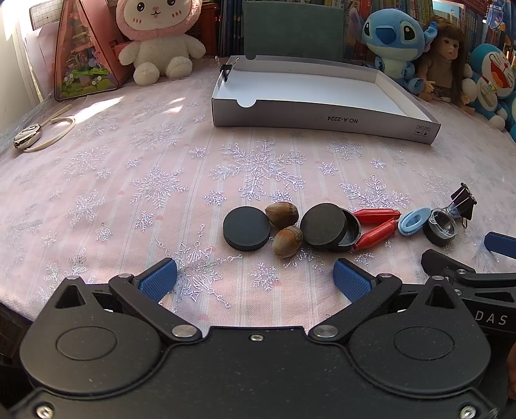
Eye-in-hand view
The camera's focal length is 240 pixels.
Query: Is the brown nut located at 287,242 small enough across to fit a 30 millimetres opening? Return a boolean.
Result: true
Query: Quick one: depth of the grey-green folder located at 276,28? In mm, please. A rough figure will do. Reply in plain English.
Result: About 404 millimetres from the camera.
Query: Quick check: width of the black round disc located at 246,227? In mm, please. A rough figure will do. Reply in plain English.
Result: That'd be about 33 millimetres.
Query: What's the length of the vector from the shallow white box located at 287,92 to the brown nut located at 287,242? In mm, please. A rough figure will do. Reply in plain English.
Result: roughly 269 millimetres
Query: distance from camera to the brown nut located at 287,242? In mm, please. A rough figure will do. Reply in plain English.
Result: The camera is 153 millimetres from the brown nut located at 287,242.
